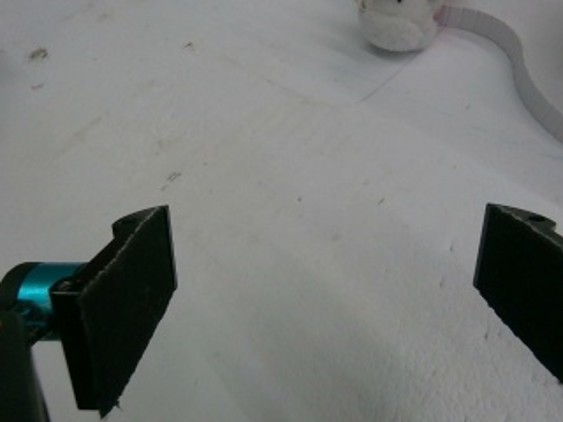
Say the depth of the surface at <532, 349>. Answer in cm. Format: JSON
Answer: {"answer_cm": 8.2}
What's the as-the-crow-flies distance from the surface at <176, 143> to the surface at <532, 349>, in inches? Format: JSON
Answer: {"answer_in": 8.9}
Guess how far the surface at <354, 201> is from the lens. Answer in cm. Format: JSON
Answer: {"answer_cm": 20.6}
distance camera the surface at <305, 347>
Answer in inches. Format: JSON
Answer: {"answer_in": 6.6}
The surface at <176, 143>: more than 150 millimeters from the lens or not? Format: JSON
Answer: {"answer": true}
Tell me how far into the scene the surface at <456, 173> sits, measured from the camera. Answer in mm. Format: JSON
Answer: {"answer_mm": 205}
